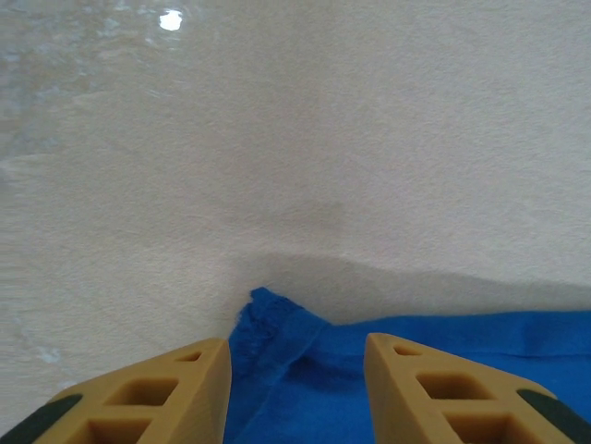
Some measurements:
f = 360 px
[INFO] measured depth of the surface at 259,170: 13.0 cm
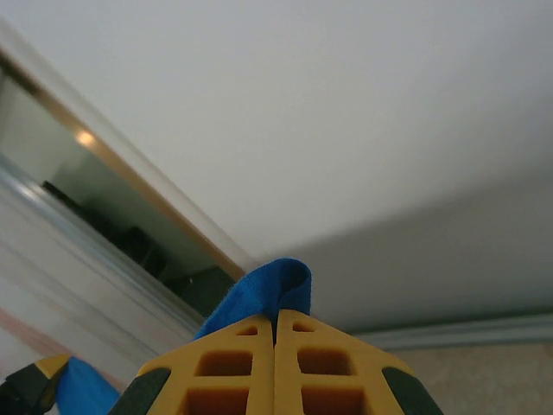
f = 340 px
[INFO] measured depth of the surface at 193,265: 372.3 cm
